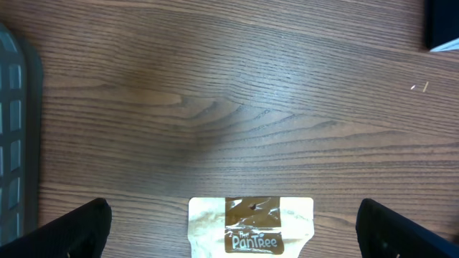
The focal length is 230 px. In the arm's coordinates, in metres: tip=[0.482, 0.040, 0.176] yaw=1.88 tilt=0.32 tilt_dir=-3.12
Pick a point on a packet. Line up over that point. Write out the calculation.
Packet: pixel (241, 226)
Going straight down, the gripper lands at: (215, 135)
Offset right in the image ≈ 0.031 m
Offset up in the image ≈ -0.111 m
Image right, in the arm's axes = (cos(yaw), sin(yaw)) = (cos(1.88), sin(1.88)) = (-0.304, 0.953)
Image up, in the arm's axes = (-sin(yaw), cos(yaw)) = (-0.953, -0.304)
Move = offset right · image right + offset up · image up = 0.031 · (-0.304, 0.953) + (-0.111) · (-0.953, -0.304) = (0.096, 0.063) m
Goal = tip + move = (0.482, 0.040) + (0.096, 0.063) = (0.578, 0.103) m
Length of the move = √(0.096² + 0.063²) = 0.115 m
Lined up already (within 0.02 m)? 0.115 ≥ 0.02, so no
